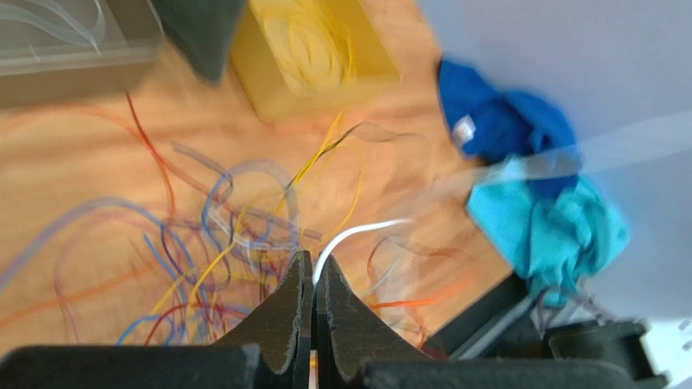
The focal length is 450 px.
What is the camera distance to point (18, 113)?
0.995 feet

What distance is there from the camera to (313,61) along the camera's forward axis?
1.760ft

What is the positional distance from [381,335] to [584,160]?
728 mm

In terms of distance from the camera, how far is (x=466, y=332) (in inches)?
20.61

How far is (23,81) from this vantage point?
0.28m

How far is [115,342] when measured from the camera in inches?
11.77

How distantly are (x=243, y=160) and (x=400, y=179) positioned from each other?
214mm

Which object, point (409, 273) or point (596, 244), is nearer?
point (409, 273)

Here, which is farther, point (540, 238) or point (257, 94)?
point (540, 238)

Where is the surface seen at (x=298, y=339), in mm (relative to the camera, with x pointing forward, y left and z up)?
(80, 9, -26)

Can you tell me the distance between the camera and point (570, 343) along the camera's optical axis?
1.393 feet

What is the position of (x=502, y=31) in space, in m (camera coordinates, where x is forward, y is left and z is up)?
(0.757, -0.252, 0.265)

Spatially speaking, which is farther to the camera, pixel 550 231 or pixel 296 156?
pixel 550 231

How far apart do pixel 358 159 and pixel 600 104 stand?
0.40m

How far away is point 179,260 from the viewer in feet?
1.11

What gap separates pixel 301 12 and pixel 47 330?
44.5 centimetres

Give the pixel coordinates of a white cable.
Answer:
[367, 228]

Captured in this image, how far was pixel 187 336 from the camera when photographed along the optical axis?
0.32m
